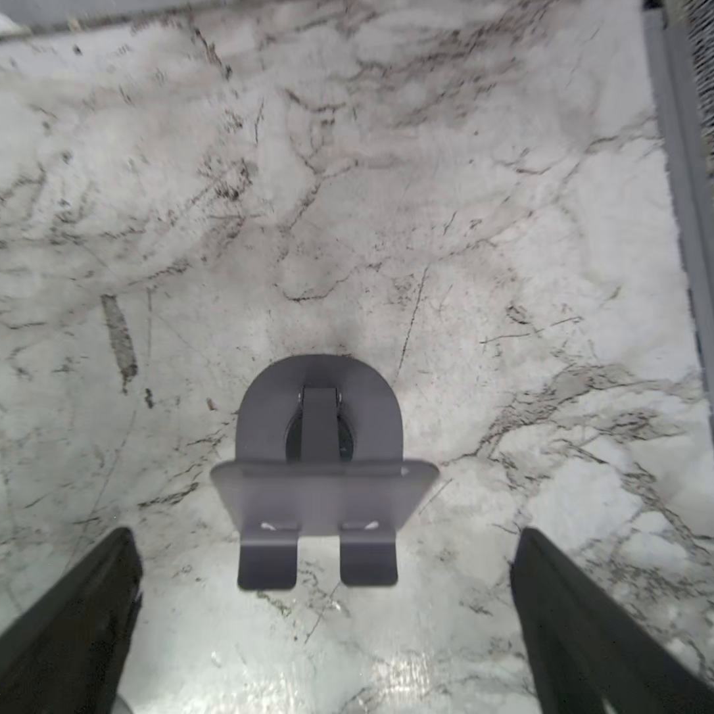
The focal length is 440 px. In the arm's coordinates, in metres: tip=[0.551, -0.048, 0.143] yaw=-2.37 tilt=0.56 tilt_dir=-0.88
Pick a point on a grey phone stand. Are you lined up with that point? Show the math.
Grey phone stand: at (319, 474)
Spot straight below the gripper: (329, 509)
Gap right in the image ~ -0.004 m
Gap up in the image ~ 0.013 m
Image right, in the arm's axes = (cos(yaw), sin(yaw)) = (cos(-2.37), sin(-2.37)) = (-0.717, -0.697)
Image up, in the arm's axes = (-sin(yaw), cos(yaw)) = (0.697, -0.717)
Move = gap right * image right + gap up * image up = -0.004 * (-0.717, -0.697) + 0.013 * (0.697, -0.717) = (0.012, -0.007) m
Goal = tip + move = (0.551, -0.048) + (0.012, -0.007) = (0.563, -0.055) m
Length of the move = sqrt(0.012**2 + (-0.007)**2) = 0.014 m
Lined up (within 0.02 m)? 0.014 < 0.02, so yes
